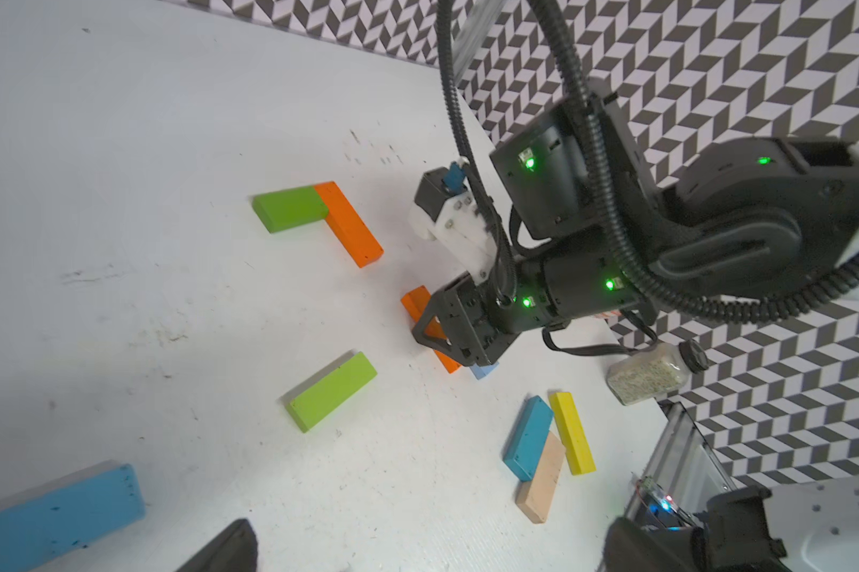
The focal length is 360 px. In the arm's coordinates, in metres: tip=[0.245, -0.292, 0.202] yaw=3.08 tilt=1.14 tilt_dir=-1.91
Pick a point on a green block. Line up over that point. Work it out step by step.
Green block: pixel (322, 397)
Going straight down, the gripper lands at: (264, 559)
Error right in the picture: about 0.019 m
Error up in the picture: about 0.100 m
Picture right, in the arm's axes = (cos(yaw), sin(yaw)) = (cos(3.08), sin(3.08)) = (-0.998, 0.062)
Picture up, in the arm's axes = (-sin(yaw), cos(yaw)) = (-0.062, -0.998)
Move = error right * picture right + error up * picture up = 0.019 * (-0.998, 0.062) + 0.100 * (-0.062, -0.998) = (-0.025, -0.099) m
New position = tip + move = (0.245, -0.292) + (-0.025, -0.099) = (0.220, -0.391) m
Length of the move = sqrt((-0.025)^2 + (-0.099)^2) = 0.102 m
Lined up already (within 0.02 m)? 0.102 >= 0.02, so no
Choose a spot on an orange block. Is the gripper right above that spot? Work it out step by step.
Orange block: pixel (347, 224)
Going straight down, the gripper lands at: (264, 559)
Error right in the picture: about 0.015 m
Error up in the picture: about 0.271 m
Picture right, in the arm's axes = (cos(yaw), sin(yaw)) = (cos(3.08), sin(3.08)) = (-0.998, 0.062)
Picture up, in the arm's axes = (-sin(yaw), cos(yaw)) = (-0.062, -0.998)
Move = error right * picture right + error up * picture up = 0.015 * (-0.998, 0.062) + 0.271 * (-0.062, -0.998) = (-0.032, -0.270) m
New position = tip + move = (0.245, -0.292) + (-0.032, -0.270) = (0.213, -0.562) m
Length of the move = sqrt((-0.032)^2 + (-0.270)^2) = 0.272 m
Lined up (within 0.02 m)? 0.272 >= 0.02, so no
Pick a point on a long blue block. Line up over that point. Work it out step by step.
Long blue block: pixel (521, 459)
Going straight down, the gripper lands at: (264, 559)
Error right in the picture: about 0.223 m
Error up in the picture: about 0.085 m
Picture right, in the arm's axes = (cos(yaw), sin(yaw)) = (cos(3.08), sin(3.08)) = (-0.998, 0.062)
Picture up, in the arm's axes = (-sin(yaw), cos(yaw)) = (-0.062, -0.998)
Move = error right * picture right + error up * picture up = 0.223 * (-0.998, 0.062) + 0.085 * (-0.062, -0.998) = (-0.228, -0.071) m
New position = tip + move = (0.245, -0.292) + (-0.228, -0.071) = (0.017, -0.363) m
Length of the move = sqrt((-0.228)^2 + (-0.071)^2) = 0.239 m
Lined up already (within 0.02 m)? 0.239 >= 0.02, so no
